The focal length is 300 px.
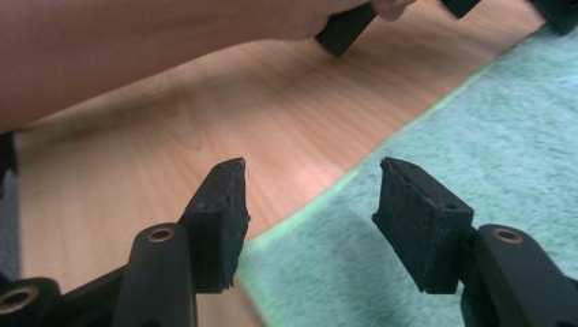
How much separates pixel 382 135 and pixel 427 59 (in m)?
0.077

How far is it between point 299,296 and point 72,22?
16.6 centimetres

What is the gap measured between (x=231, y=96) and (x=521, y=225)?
6.86 inches

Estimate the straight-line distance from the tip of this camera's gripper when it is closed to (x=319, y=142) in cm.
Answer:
5.8

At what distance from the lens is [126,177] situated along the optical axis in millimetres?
170

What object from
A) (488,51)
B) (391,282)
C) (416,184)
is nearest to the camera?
(416,184)

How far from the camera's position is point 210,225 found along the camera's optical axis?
0.233 feet

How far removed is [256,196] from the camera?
0.493 ft

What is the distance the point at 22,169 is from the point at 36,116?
0.038m

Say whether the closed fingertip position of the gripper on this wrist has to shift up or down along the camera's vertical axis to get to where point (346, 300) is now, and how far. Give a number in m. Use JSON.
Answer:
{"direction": "down", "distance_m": 0.047}

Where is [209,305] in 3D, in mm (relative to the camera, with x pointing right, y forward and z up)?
(-32, 121, -59)

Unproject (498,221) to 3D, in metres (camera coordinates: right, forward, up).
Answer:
(0.090, 0.126, -0.025)

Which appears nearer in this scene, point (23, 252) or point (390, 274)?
point (390, 274)

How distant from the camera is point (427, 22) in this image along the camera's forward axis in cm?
22.6

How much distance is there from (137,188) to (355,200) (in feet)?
0.389

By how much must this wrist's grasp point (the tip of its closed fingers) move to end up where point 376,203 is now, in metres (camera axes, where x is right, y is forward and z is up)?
(0.033, 0.026, -0.012)

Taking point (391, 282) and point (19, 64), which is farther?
point (19, 64)

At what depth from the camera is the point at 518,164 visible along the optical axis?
141 mm

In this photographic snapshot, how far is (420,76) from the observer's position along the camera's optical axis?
189 mm

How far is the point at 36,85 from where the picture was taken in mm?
159

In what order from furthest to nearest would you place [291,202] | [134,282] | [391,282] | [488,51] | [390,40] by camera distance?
1. [390,40]
2. [488,51]
3. [291,202]
4. [391,282]
5. [134,282]

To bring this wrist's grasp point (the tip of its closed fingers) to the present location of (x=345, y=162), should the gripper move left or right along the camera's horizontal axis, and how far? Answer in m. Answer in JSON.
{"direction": "right", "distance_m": 0.021}

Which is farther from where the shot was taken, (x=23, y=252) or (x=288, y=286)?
(x=23, y=252)

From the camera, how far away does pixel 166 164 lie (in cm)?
17.2

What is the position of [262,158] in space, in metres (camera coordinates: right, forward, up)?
(-0.015, 0.165, 0.002)

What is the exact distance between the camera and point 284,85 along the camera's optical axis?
0.665 ft
